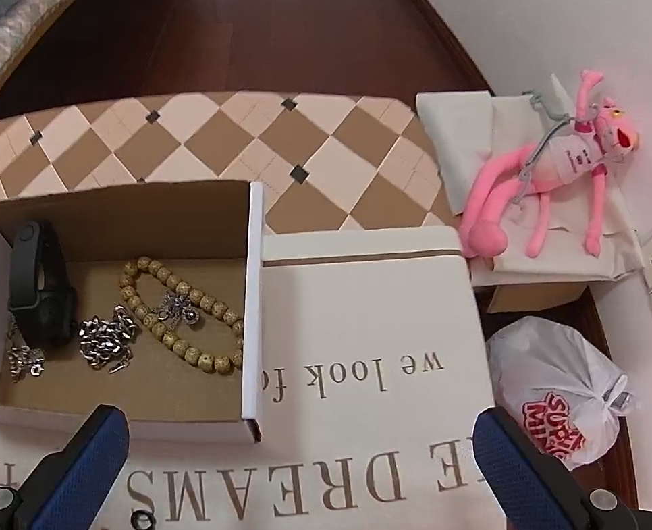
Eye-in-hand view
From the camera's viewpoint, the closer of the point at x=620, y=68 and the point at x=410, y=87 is the point at x=620, y=68.
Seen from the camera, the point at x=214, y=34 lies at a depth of 1238 mm.
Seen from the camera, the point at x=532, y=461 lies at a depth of 76 mm.
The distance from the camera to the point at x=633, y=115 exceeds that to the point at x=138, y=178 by 268 mm.
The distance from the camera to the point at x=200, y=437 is 185 mm.
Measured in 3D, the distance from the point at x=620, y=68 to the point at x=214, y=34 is 1214 mm.
